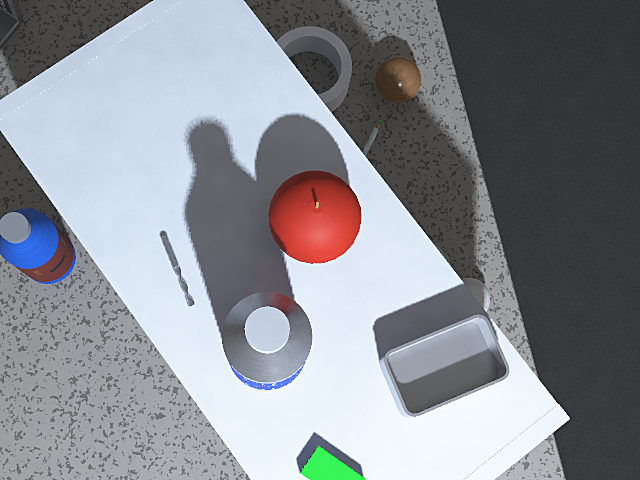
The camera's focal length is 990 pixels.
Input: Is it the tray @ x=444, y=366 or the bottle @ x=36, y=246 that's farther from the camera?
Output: the bottle
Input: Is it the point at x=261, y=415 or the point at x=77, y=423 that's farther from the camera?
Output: the point at x=77, y=423
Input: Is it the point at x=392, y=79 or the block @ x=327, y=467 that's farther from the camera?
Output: the point at x=392, y=79
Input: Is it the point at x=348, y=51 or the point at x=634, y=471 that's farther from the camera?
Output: the point at x=634, y=471
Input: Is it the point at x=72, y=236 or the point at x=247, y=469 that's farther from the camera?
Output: the point at x=72, y=236
